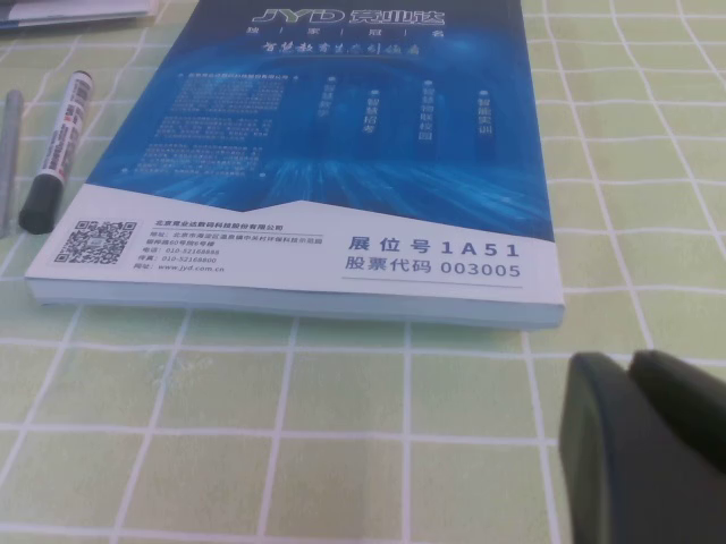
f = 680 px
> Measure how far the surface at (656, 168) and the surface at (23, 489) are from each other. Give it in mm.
327
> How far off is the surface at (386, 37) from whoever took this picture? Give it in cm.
41.3
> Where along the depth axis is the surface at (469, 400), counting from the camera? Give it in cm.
26.1
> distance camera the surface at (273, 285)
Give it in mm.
268
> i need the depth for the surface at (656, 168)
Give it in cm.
36.2
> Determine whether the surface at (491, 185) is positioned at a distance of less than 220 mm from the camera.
No
